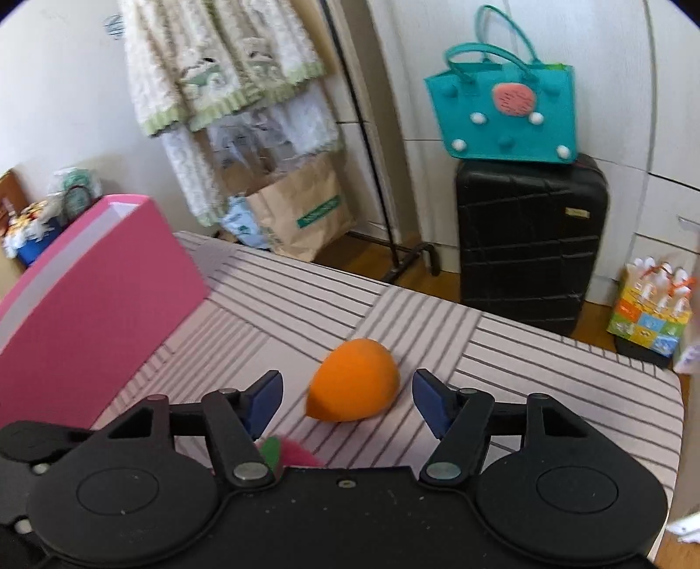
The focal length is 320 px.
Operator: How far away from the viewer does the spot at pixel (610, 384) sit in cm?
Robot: 13.4 centimetres
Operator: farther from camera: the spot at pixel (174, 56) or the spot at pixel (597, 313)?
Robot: the spot at pixel (597, 313)
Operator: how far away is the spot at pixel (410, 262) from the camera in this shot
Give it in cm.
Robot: 99.3 centimetres
